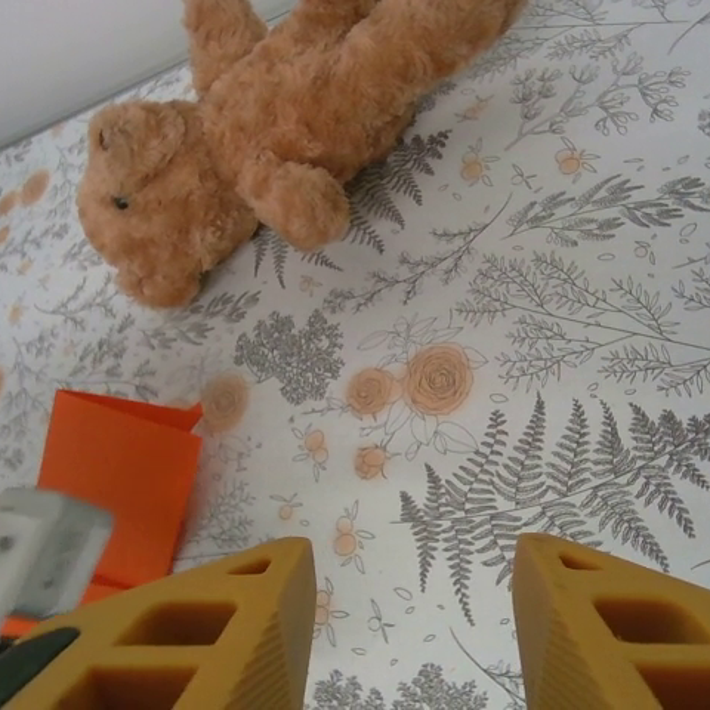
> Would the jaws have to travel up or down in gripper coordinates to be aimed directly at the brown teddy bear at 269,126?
Shift up.
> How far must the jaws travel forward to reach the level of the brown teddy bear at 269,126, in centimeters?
28 cm ahead.
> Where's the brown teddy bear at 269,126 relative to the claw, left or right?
Left, that's it.
